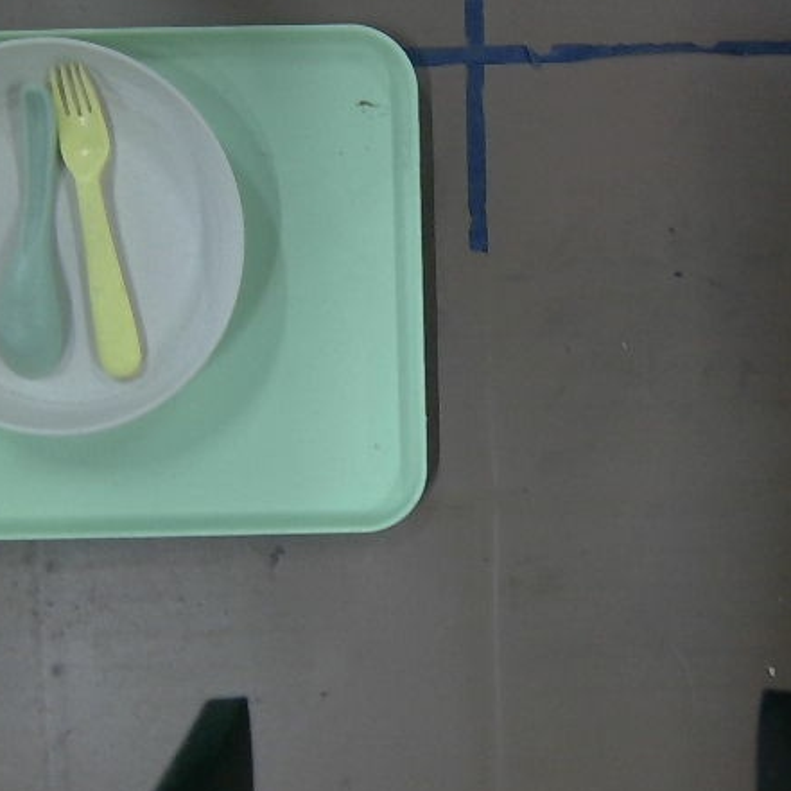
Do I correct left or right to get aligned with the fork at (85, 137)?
left

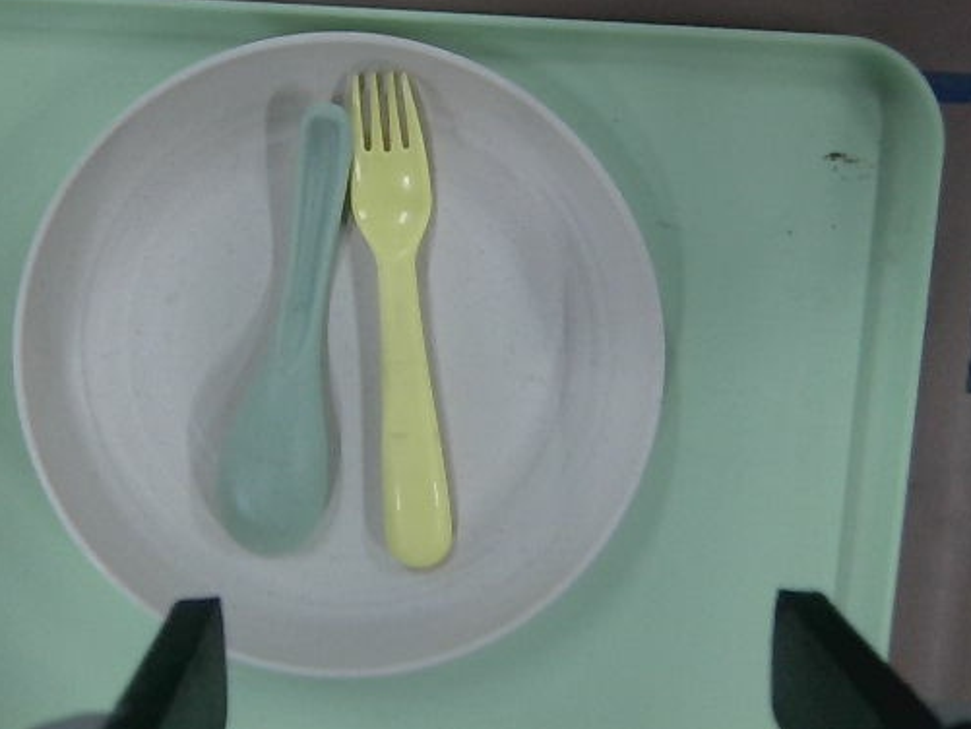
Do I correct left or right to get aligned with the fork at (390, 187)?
left

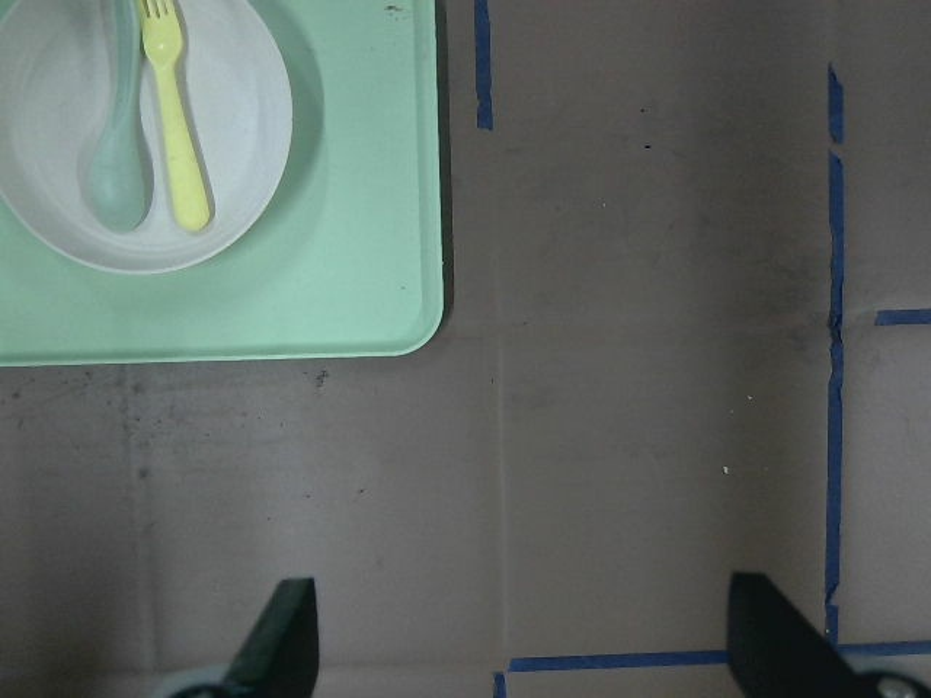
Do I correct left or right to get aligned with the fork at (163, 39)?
left

